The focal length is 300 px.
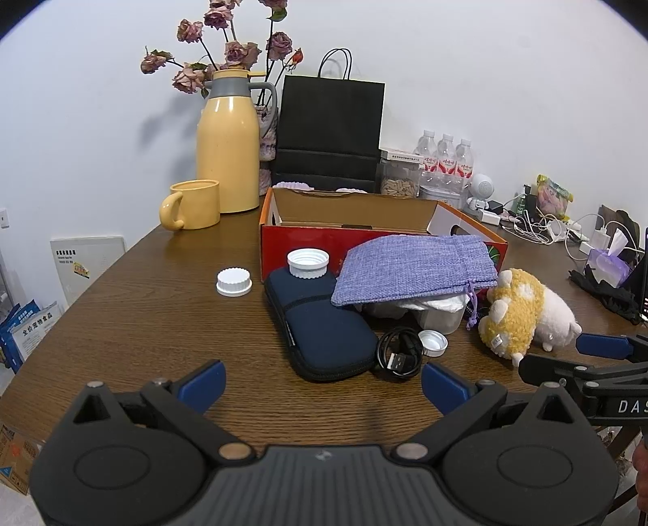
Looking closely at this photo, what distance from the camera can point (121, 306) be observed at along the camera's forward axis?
0.284 metres

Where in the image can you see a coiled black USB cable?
(399, 358)

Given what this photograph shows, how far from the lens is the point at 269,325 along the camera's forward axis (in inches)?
11.17

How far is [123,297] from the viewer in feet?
0.987

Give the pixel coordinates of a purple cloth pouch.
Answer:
[413,267]

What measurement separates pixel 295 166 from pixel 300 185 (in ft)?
0.425

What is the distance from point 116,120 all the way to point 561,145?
5.070 feet

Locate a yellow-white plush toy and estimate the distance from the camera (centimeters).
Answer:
[523,312], 24.3 centimeters

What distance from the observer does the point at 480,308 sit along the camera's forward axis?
30.6 centimetres

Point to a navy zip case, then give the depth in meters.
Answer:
[324,328], 0.240 meters

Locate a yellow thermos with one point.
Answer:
[229, 146]

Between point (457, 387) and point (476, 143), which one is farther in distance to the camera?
point (476, 143)

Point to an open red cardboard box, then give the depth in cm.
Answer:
(307, 238), 32.3 cm

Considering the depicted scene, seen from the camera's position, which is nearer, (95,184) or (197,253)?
(197,253)

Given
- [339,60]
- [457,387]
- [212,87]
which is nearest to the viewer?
[457,387]

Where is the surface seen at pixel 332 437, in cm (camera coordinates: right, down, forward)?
(0.5, 9.7, 18.5)

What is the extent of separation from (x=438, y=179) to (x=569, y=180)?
24.70 inches

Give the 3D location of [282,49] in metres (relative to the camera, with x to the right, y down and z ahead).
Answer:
(-0.094, -0.532, 0.496)

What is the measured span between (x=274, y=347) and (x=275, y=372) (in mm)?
31

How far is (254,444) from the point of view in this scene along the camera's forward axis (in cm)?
17.4

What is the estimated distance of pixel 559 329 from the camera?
251mm

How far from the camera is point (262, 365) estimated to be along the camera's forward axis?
0.783 feet

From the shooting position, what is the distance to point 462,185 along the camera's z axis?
2.634 ft
